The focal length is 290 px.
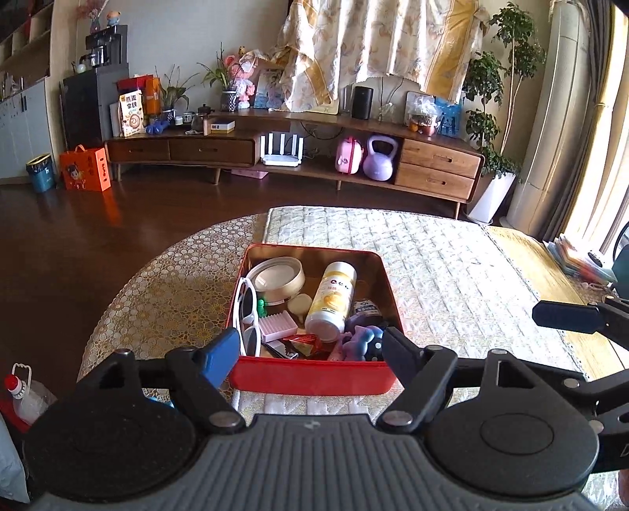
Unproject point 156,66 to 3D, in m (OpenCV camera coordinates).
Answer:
(-1.114, -1.402, 1.550)

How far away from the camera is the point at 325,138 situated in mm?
1817

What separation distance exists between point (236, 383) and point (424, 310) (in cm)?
27.4

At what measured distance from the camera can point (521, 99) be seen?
4.217 feet

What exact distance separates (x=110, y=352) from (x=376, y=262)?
367 mm

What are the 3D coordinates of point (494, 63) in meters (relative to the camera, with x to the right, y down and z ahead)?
(1.048, -1.132, 1.148)

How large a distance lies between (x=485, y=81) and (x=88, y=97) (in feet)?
8.35

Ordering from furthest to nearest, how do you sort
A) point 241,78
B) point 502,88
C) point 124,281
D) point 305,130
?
point 305,130 → point 241,78 → point 502,88 → point 124,281

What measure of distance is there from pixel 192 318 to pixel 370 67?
66.46 inches

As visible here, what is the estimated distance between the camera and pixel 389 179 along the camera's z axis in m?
1.64

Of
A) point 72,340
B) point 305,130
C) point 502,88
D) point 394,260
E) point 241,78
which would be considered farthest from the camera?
point 305,130

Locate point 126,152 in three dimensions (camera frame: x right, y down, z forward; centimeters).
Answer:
(-126.0, -74.6, 161.8)

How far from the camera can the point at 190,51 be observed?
4.881 ft

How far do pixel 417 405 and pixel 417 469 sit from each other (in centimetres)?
2.4

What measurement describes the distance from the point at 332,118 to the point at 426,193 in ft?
2.31

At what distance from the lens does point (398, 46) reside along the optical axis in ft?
4.29

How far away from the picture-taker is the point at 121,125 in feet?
5.04

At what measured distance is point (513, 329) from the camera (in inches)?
14.72

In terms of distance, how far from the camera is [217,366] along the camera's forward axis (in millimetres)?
115

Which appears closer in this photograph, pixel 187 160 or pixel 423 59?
pixel 423 59

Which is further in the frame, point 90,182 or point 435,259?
point 90,182

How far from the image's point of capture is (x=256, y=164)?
167.7cm

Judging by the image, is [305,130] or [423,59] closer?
[423,59]
